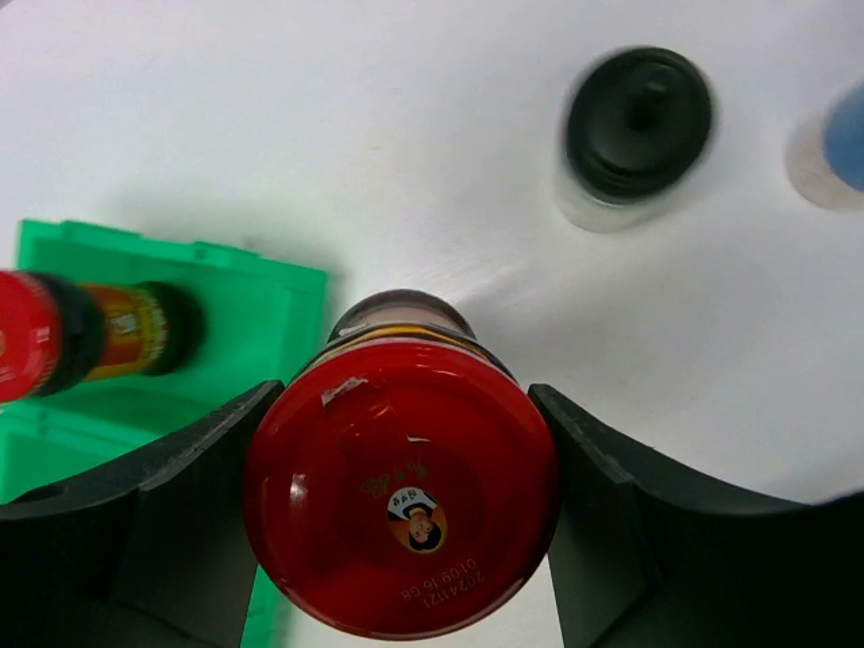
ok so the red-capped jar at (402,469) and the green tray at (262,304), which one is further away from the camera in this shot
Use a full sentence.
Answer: Between the red-capped jar at (402,469) and the green tray at (262,304), the more distant from the lens is the green tray.
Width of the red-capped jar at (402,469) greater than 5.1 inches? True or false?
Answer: False.
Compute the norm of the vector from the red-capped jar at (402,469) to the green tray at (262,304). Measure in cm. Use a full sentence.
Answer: The distance from the red-capped jar at (402,469) to the green tray at (262,304) is 29.0 centimetres.
